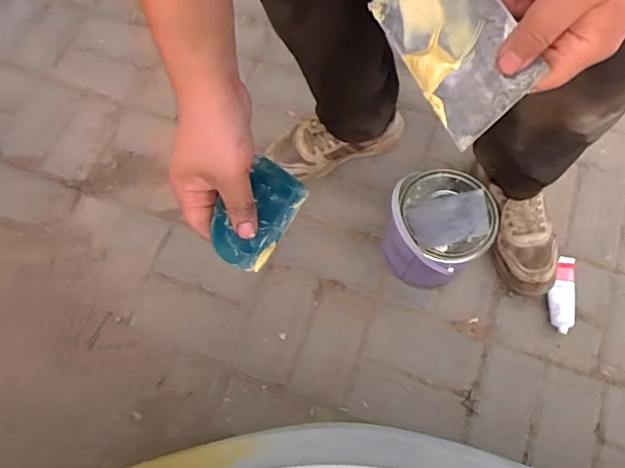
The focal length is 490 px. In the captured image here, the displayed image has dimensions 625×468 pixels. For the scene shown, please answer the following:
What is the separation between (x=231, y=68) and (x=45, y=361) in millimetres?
714

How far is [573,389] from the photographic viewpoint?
2.718 feet

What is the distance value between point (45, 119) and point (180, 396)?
2.071 feet

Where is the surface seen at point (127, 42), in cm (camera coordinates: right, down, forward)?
(-39.7, -41.1, 105.8)

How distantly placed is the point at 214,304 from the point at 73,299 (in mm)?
260

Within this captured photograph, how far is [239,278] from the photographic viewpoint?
877 mm

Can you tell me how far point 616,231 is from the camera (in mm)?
931

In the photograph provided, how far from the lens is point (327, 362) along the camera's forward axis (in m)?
0.848

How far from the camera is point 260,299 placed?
0.870 m

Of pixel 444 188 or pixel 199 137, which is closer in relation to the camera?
pixel 199 137

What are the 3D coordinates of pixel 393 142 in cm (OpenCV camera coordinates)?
(15.6, -17.8, 95.7)

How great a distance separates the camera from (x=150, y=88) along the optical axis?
1.077 meters

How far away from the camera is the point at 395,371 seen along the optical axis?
2.764ft

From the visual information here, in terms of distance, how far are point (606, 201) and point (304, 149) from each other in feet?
1.948

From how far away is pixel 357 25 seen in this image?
2.055ft

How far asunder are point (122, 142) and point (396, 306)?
62.0 centimetres

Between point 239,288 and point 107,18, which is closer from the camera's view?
point 239,288

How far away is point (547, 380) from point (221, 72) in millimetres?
753

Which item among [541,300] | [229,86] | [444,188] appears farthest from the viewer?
[541,300]

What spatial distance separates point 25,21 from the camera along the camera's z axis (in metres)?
1.079

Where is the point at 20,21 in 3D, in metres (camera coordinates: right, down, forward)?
(-0.636, -0.463, 1.076)

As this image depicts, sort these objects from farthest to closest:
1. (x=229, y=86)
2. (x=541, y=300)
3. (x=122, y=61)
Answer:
1. (x=122, y=61)
2. (x=541, y=300)
3. (x=229, y=86)

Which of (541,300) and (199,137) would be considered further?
(541,300)
